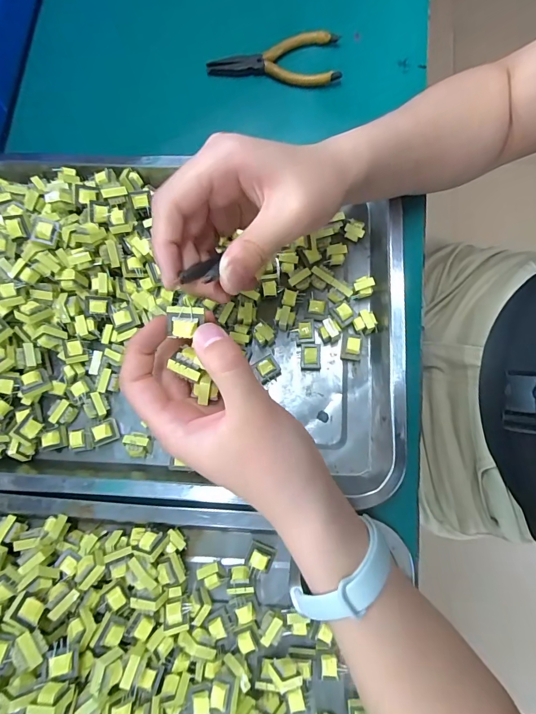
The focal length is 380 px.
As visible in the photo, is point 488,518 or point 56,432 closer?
point 56,432

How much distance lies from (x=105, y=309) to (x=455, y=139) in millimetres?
300

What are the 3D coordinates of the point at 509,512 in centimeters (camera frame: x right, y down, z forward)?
(23.7, 15.3, 37.1)

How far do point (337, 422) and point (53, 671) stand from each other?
0.791 feet

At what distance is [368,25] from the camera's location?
1090 millimetres

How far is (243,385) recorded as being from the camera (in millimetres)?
189

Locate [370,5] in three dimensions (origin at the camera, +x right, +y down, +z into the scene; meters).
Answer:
(0.284, -0.975, 1.049)

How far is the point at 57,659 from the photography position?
22.6 centimetres

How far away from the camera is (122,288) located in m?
0.32

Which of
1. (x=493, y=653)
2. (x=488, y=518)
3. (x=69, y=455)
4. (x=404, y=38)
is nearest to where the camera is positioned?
(x=69, y=455)

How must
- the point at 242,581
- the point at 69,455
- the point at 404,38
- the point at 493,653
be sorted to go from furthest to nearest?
1. the point at 404,38
2. the point at 493,653
3. the point at 69,455
4. the point at 242,581

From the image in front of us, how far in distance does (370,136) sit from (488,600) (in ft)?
3.96

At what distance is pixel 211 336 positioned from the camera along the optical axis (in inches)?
7.90

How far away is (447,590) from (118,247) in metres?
1.20

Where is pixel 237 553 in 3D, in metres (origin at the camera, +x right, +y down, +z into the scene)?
(-0.023, 0.150, 0.289)

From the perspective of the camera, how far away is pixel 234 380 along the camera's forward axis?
0.19 metres

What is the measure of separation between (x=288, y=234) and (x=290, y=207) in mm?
14

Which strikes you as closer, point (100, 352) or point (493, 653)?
point (100, 352)

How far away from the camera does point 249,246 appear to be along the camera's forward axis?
20.3 centimetres

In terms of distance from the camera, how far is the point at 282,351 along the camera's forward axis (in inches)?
12.76

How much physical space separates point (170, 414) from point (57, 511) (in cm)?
15.1

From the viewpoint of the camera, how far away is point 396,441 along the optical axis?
0.923 feet

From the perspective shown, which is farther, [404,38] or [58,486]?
[404,38]
